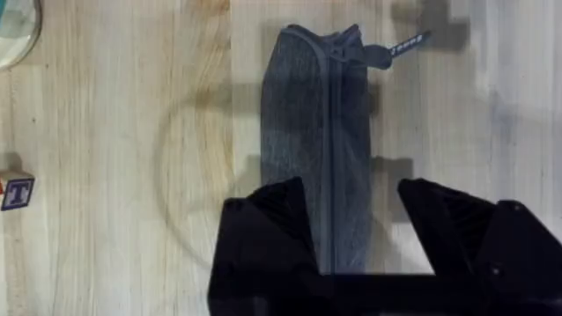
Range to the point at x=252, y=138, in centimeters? 29.5
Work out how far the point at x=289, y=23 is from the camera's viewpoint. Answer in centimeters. 29.2
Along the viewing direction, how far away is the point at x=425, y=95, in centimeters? 28.7
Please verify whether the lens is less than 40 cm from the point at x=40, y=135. yes
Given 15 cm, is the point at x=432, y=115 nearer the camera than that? no
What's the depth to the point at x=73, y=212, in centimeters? 30.5
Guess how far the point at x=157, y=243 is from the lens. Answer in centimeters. 30.2
